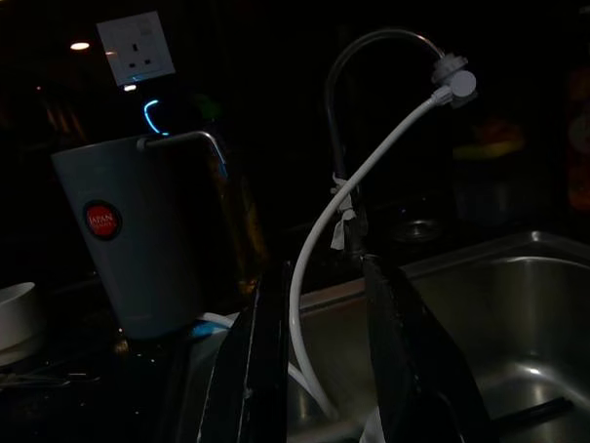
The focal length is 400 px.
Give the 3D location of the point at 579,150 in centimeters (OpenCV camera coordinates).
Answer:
(40.1, -9.9, 54.9)

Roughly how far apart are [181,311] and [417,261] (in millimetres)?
328

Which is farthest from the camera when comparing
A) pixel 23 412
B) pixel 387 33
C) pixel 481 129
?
pixel 481 129

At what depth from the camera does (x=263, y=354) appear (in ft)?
0.233

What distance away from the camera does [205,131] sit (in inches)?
15.77

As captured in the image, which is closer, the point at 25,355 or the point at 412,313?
the point at 412,313

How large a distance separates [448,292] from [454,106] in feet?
0.822

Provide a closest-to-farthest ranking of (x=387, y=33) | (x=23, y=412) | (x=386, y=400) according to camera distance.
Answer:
(x=386, y=400) → (x=23, y=412) → (x=387, y=33)

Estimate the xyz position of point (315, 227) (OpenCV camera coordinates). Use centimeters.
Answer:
(2.4, 0.7, 45.0)

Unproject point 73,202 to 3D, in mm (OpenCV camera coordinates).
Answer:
(-254, -22, 453)

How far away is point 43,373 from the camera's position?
0.471 m

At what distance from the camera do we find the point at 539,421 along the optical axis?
51.4cm

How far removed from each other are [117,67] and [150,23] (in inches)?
2.96

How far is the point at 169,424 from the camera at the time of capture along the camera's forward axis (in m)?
0.367

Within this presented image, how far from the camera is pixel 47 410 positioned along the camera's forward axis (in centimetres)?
39.9

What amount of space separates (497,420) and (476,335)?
4.29 inches

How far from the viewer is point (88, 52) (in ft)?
1.743

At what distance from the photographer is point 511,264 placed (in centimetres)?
54.2

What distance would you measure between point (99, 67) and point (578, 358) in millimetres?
747

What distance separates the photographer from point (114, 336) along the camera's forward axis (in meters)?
0.529

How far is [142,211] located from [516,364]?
1.796ft

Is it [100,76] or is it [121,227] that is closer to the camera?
[121,227]

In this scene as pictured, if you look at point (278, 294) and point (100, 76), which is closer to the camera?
point (278, 294)
